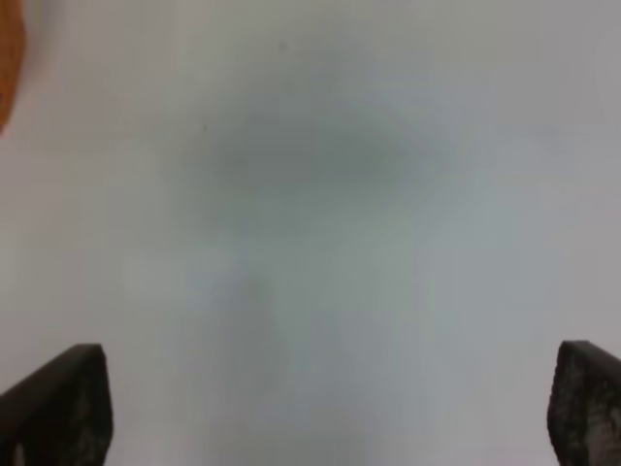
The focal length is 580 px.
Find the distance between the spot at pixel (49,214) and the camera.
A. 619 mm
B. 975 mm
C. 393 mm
C

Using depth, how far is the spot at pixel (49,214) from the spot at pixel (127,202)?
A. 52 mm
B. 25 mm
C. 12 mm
A

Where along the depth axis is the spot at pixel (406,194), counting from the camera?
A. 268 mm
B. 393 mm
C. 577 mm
B

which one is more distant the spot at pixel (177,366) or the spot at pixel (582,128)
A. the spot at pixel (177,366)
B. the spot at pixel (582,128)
B

